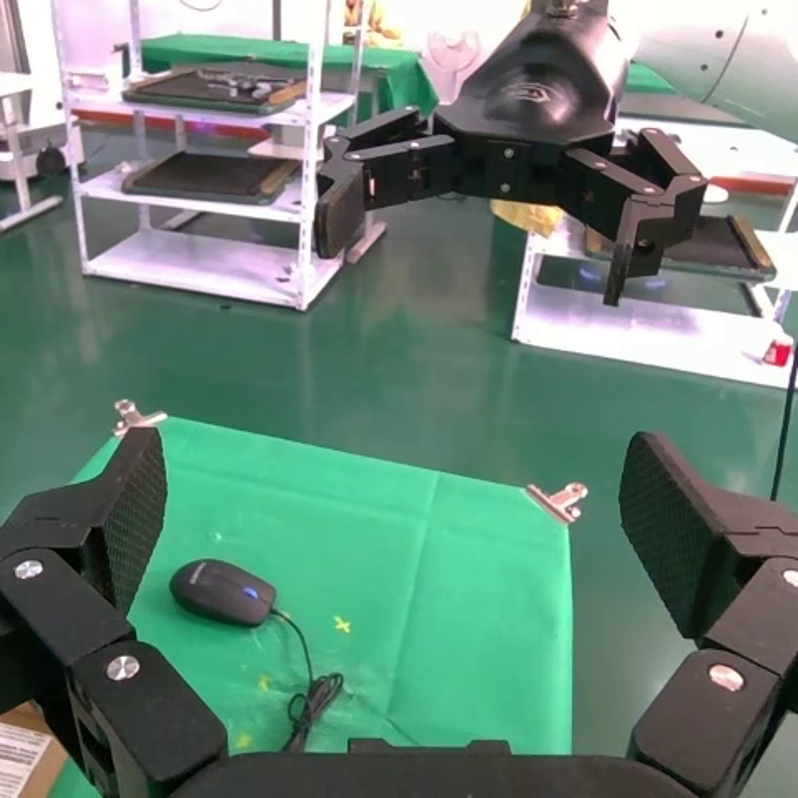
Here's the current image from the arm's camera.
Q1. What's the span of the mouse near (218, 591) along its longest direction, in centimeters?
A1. 9.9cm or so.

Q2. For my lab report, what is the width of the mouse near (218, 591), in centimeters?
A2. Probably around 5.2cm.

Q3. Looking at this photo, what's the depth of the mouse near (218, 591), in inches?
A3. It's roughly 26.9in from the lens.

